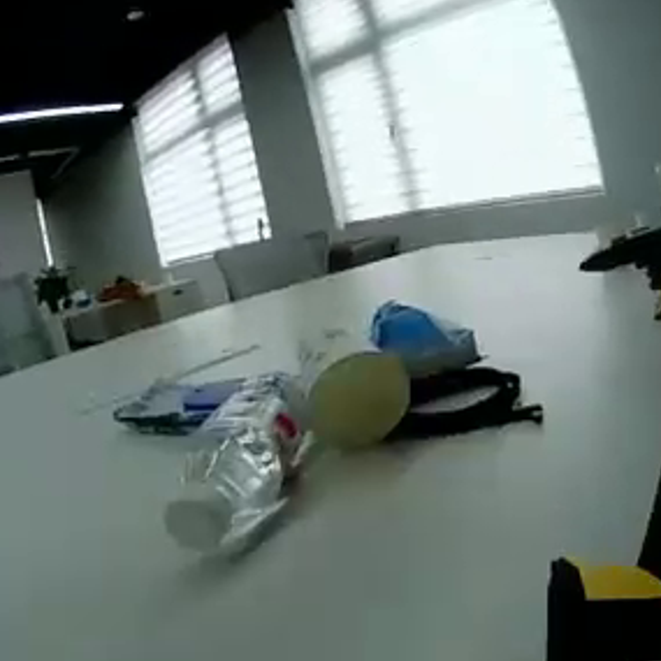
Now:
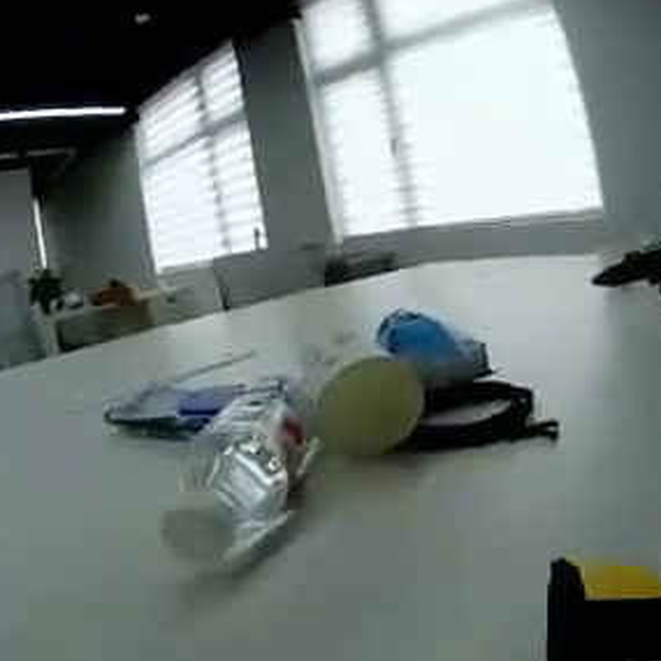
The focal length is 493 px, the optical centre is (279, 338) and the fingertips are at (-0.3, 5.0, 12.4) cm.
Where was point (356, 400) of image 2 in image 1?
[344, 393]
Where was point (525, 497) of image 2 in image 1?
[514, 482]
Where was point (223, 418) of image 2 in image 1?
[221, 414]
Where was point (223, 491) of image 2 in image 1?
[221, 482]
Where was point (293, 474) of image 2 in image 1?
[287, 464]
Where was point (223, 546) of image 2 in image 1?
[220, 533]
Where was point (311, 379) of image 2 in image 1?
[304, 373]
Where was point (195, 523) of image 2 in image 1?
[195, 514]
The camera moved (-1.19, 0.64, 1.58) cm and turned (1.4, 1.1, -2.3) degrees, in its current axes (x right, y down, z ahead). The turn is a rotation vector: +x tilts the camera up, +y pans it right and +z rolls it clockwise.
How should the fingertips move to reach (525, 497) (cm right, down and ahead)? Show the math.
In image 1: (514, 482)
Lens distortion: too large to triangulate
Depth ~ 23.0 cm
Right of the camera ~ 13.1 cm
Down from the camera ~ 8.5 cm
From the fingertips = (right, down, depth) - fingertips = (13.1, 8.5, 23.0) - (-0.3, 5.0, 12.4) = (13.4, 3.5, 10.6) cm
If I closed now, would that point be between the fingertips? no
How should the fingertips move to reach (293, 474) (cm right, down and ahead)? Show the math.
In image 1: (287, 464)
Lens distortion: small
Without the rotation = (287, 464) rotated by (-1.4, -1.1, 2.3) degrees = (272, 477)
Disparity in x = 272 - 293 = -21 px
Pixels from centre = 272 - 279 = -7 px
Depth = (focal length * move right - pixels from centre * move ahead) / disparity = (493 * (-1.19) - (-7) * 1.58) / (-21) = (-586.67 - (-11.06)) / (-21) = -575.61 / (-21) = 27.4 cm
Right of the camera = (x - centre x) * depth / focal length = (293 - 279) * 27.4 / 493 = 0.8 cm
Down from the camera = (y - centre y) * depth / focal length = (474 - 338) * 27.4 / 493 = 7.6 cm
From the fingertips = (right, down, depth) - fingertips = (0.8, 7.6, 27.4) - (-0.3, 5.0, 12.4) = (1.1, 2.6, 15.0) cm
If I closed now, would that point be between the fingertips? no
